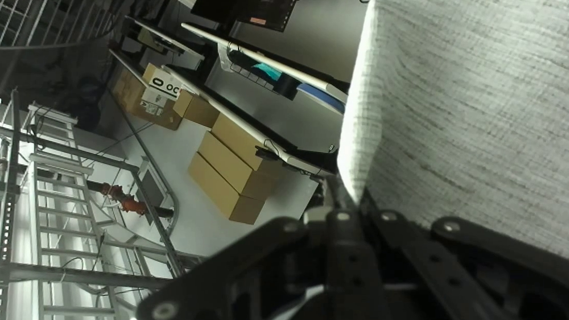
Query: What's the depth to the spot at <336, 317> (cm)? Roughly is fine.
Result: 8 centimeters
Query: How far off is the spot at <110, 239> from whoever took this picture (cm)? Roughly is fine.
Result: 215 centimeters
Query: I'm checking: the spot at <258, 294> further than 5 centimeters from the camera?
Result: yep
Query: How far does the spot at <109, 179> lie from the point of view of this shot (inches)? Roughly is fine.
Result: 122 inches
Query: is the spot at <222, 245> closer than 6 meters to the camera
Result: yep
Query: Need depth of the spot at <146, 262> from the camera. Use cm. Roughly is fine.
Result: 212 centimeters
